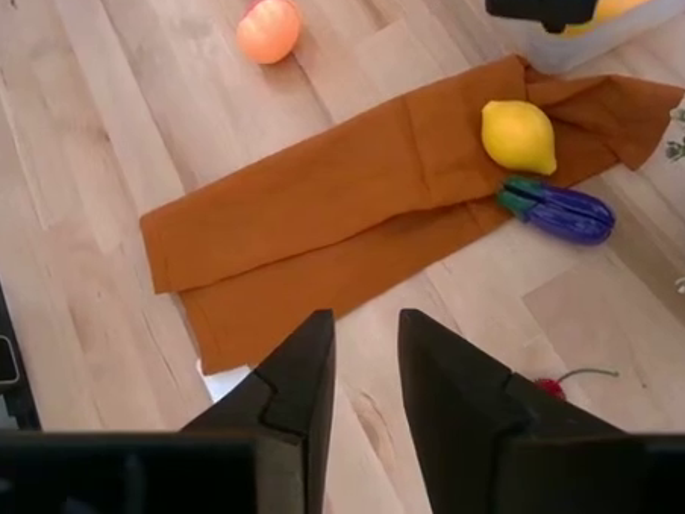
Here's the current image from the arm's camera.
Input: What lateral correction lines the TCP up with the round fruit?
Output: To be in line with the round fruit, the fingertips should slide 59 mm to the left.
Input: how far ahead along the gripper direction is the eggplant
Output: The fingertips would draw even with the eggplant after a forward move of 213 mm.
Input: Would the hand remain short of the cloth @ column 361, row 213 following a 500 mm forward move along its axis?
Output: no
Input: If you want to line up with the eggplant, is it a left or a right move?
Output: From the hand's current position, the eggplant is to the right.
